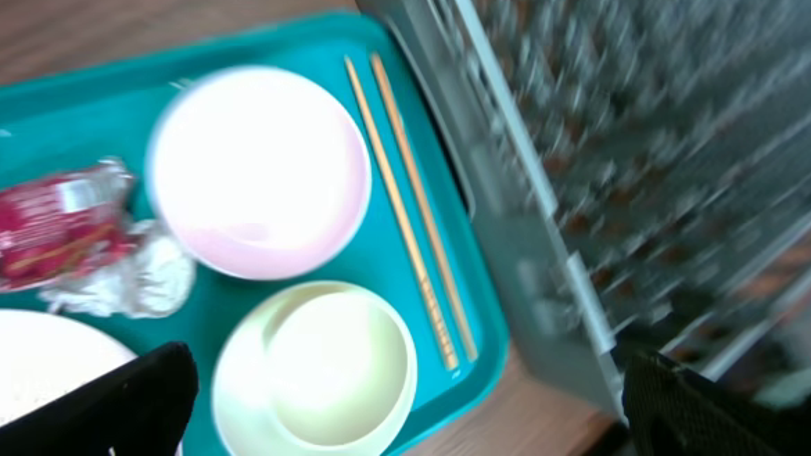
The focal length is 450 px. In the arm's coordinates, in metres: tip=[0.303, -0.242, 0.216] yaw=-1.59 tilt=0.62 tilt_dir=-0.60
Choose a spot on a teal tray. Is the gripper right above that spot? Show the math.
Teal tray: at (54, 122)
Going straight down, the gripper lands at: (300, 280)
Gap right in the picture ≈ -0.135 m
Gap up in the picture ≈ 0.088 m
Picture right, in the arm's axes = (cos(yaw), sin(yaw)) = (cos(-1.59), sin(-1.59)) = (-0.019, -1.000)
Picture up, in the arm's axes = (-sin(yaw), cos(yaw)) = (1.000, -0.019)
Move = gap right × picture right + gap up × picture up = -0.135 × (-0.019, -1.000) + 0.088 × (1.000, -0.019) = (0.091, 0.133) m
Goal = tip + move = (0.303, -0.242) + (0.091, 0.133) = (0.394, -0.109) m
Length of the move = √(0.091² + 0.133²) = 0.161 m
Lined up (within 0.02 m)? 0.161 ≥ 0.02, so no
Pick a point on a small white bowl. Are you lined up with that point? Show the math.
Small white bowl: at (316, 367)
Going straight down, the gripper lands at: (300, 280)
Gap right in the picture ≈ 0.013 m
Gap up in the picture ≈ -0.056 m
Picture right, in the arm's axes = (cos(yaw), sin(yaw)) = (cos(-1.59), sin(-1.59)) = (-0.019, -1.000)
Picture up, in the arm's axes = (-sin(yaw), cos(yaw)) = (1.000, -0.019)
Move = gap right × picture right + gap up × picture up = 0.013 × (-0.019, -1.000) + (-0.056) × (1.000, -0.019) = (-0.056, -0.012) m
Goal = tip + move = (0.303, -0.242) + (-0.056, -0.012) = (0.247, -0.254) m
Length of the move = √((-0.056)² + (-0.012)²) = 0.057 m
Lined up (within 0.02 m)? 0.057 ≥ 0.02, so no
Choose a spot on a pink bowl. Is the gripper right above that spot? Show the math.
Pink bowl: at (258, 167)
Going straight down, the gripper lands at: (300, 280)
Gap right in the picture ≈ -0.023 m
Gap up in the picture ≈ 0.067 m
Picture right, in the arm's axes = (cos(yaw), sin(yaw)) = (cos(-1.59), sin(-1.59)) = (-0.019, -1.000)
Picture up, in the arm's axes = (-sin(yaw), cos(yaw)) = (1.000, -0.019)
Move = gap right × picture right + gap up × picture up = -0.023 × (-0.019, -1.000) + 0.067 × (1.000, -0.019) = (0.067, 0.022) m
Goal = tip + move = (0.303, -0.242) + (0.067, 0.022) = (0.370, -0.220) m
Length of the move = √(0.067² + 0.022²) = 0.071 m
Lined up (within 0.02 m)? 0.071 ≥ 0.02, so no
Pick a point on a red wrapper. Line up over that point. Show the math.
Red wrapper: at (45, 234)
Going straight down, the gripper lands at: (300, 280)
Gap right in the picture ≈ -0.131 m
Gap up in the picture ≈ 0.023 m
Picture right, in the arm's axes = (cos(yaw), sin(yaw)) = (cos(-1.59), sin(-1.59)) = (-0.019, -1.000)
Picture up, in the arm's axes = (-sin(yaw), cos(yaw)) = (1.000, -0.019)
Move = gap right × picture right + gap up × picture up = -0.131 × (-0.019, -1.000) + 0.023 × (1.000, -0.019) = (0.025, 0.131) m
Goal = tip + move = (0.303, -0.242) + (0.025, 0.131) = (0.328, -0.111) m
Length of the move = √(0.025² + 0.131²) = 0.133 m
Lined up before the move (within 0.02 m)? 0.133 ≥ 0.02, so no
